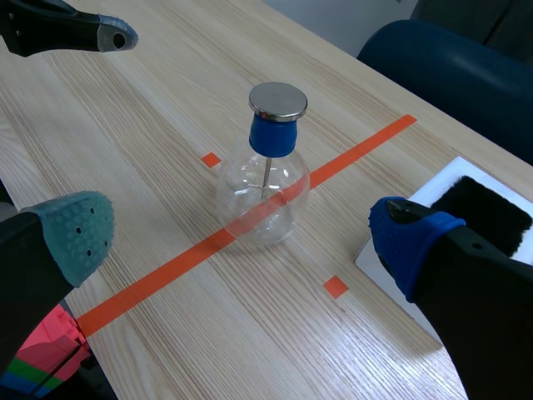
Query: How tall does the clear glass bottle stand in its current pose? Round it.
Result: 16 cm
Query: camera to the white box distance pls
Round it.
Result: 34 cm
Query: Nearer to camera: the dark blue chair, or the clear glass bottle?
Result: the clear glass bottle
